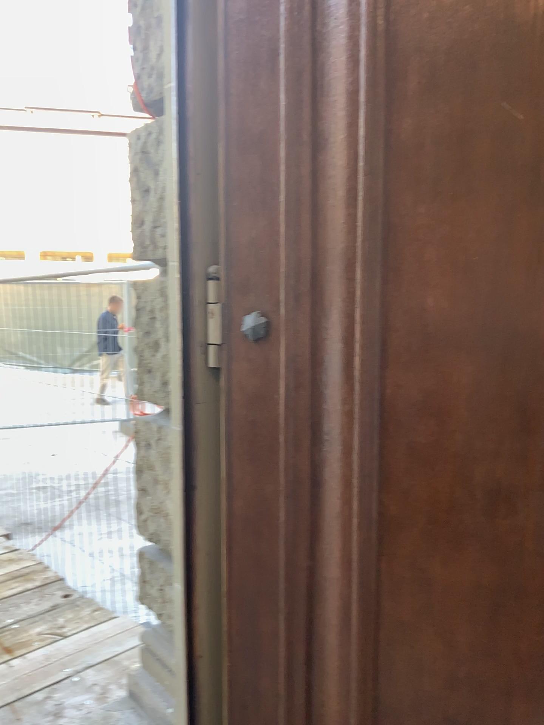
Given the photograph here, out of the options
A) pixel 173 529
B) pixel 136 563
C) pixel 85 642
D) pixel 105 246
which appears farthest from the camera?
pixel 105 246

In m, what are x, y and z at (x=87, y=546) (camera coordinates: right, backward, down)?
(-1.31, -4.32, 1.37)

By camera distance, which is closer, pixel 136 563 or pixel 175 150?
pixel 175 150

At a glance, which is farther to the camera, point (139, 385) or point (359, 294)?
point (139, 385)

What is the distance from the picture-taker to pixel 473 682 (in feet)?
3.92

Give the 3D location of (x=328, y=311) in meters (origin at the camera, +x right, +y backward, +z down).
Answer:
(0.12, -1.24, -0.09)

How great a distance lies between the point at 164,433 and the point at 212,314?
814 millimetres

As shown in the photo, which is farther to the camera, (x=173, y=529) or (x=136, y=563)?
(x=136, y=563)

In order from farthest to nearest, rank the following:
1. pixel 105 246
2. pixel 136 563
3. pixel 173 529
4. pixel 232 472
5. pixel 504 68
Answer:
pixel 105 246, pixel 136 563, pixel 173 529, pixel 232 472, pixel 504 68

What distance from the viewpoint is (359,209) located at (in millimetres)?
1165

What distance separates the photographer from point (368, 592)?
49.3 inches

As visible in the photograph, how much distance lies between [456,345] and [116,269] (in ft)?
6.79

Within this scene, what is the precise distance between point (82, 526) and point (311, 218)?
409 cm

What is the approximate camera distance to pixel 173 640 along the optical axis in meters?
1.79

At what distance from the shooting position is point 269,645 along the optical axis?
1.36 meters

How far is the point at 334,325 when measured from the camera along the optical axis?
122 centimetres

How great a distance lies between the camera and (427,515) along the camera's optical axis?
3.93ft

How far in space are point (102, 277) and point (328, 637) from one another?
2073 mm

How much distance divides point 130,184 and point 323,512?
1.34 metres

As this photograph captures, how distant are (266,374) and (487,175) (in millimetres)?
581

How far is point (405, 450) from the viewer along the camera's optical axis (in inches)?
47.3

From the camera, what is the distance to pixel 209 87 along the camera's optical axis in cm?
130

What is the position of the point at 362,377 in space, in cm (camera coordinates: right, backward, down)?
(18, -120, 4)
